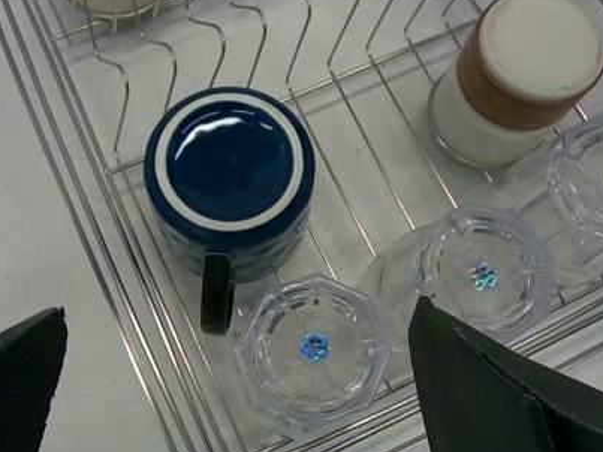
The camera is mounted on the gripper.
how far behind pixel (288, 385), depth-wise, is pixel (108, 80)? Tell me briefly.
Answer: Behind pixel (288, 385), at a greater camera distance, sits pixel (108, 80), by 6.4in.
Give me the range from the camera to the rack at (98, 244). Tell me briefly.
Answer: Relative to the camera, the rack at (98, 244) sits at a depth of 14.7in.
distance camera pixel (572, 247)
Tell me briefly.
Answer: Along the camera's viewing axis, pixel (572, 247) is 11.4in out.
So how far away from us is pixel (141, 153) in this picture? Tell me briefly.
Answer: Pixel (141, 153) sits 15.5in from the camera.
